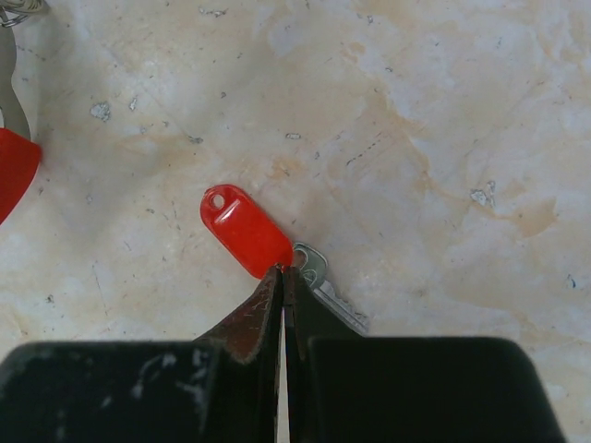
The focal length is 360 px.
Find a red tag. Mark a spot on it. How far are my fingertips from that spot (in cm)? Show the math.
Where the fingertips would meet: pixel (286, 273), depth ≈ 14.9 cm
Red tag: pixel (238, 223), depth ≈ 15.8 cm
Forward = object depth − fingertip depth = 15.8 − 14.9 = 0.9 cm
Right of the fingertips ≈ -2.1 cm
Down from the fingertips ≈ -2.0 cm
Total distance = √(forward² + right² + down²) = √(0.9² + (-2.1)² + (-2.0)²) = 3.0 cm
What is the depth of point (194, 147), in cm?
15.8
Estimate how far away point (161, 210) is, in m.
0.162
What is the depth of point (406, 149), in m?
0.157
